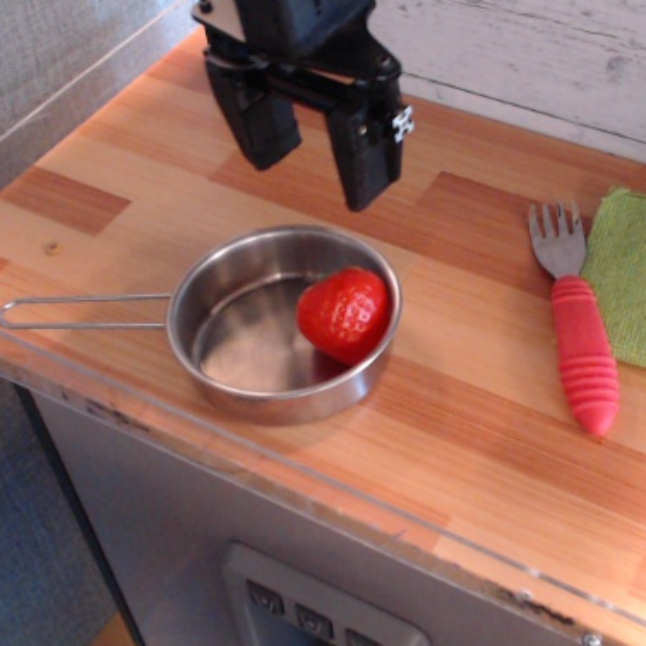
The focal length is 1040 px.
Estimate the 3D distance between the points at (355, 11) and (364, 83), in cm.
3.2
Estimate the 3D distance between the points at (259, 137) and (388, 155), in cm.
6.0
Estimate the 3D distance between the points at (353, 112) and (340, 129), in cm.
1.1
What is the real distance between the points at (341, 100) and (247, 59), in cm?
5.4
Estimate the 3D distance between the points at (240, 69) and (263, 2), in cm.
5.0
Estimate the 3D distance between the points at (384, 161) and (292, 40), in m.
0.064
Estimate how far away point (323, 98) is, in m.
0.392
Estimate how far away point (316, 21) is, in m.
0.376
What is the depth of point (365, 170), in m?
0.392
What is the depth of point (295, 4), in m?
0.365
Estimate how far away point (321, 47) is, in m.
0.379
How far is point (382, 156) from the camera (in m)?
0.410
